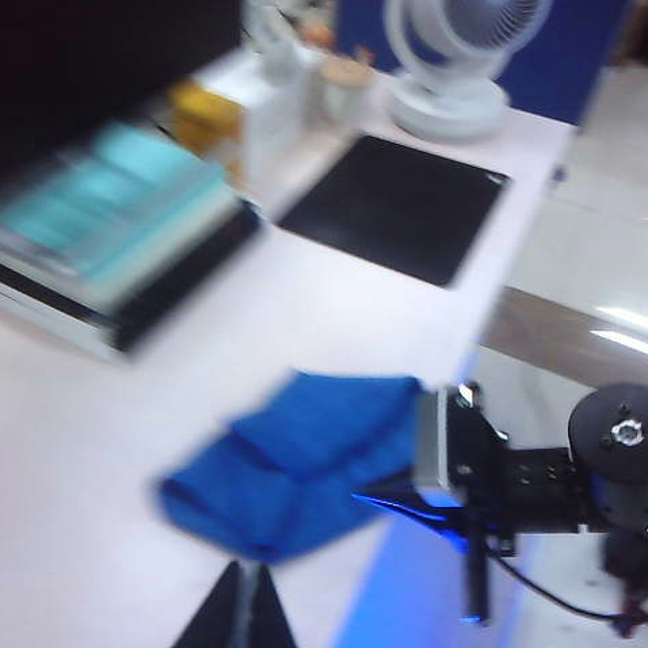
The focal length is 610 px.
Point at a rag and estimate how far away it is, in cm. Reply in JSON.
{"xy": [296, 458], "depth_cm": 55.9}
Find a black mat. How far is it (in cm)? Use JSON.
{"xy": [397, 201], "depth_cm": 91.6}
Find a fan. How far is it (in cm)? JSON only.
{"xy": [452, 65], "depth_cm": 100.3}
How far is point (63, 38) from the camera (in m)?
0.565
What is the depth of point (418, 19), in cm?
90.9
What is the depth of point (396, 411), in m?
0.612
